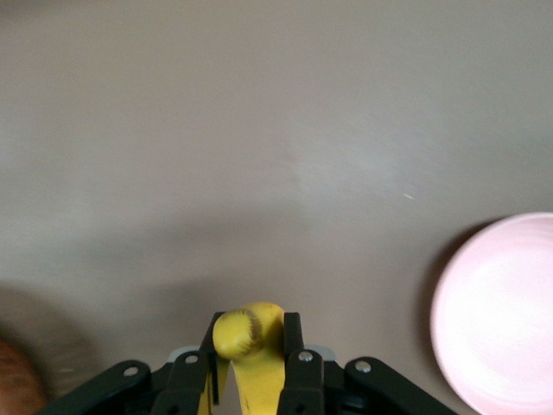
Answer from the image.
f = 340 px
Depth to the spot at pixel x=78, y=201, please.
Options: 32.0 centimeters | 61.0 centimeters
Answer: 32.0 centimeters
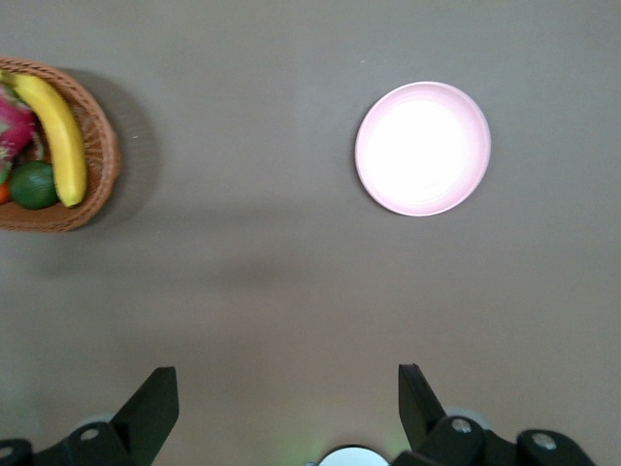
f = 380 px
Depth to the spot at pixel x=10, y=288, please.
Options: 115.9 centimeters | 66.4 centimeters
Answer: 66.4 centimeters
